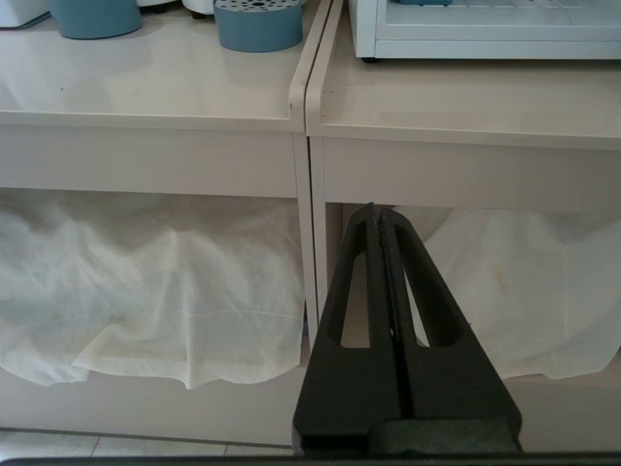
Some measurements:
Point 555,293 lies at roughly 0.66 m from the camera.
Out of point 235,140 and point 221,291, closest to the camera is point 235,140.
Point 87,43 lies at roughly 0.61 m from the camera.
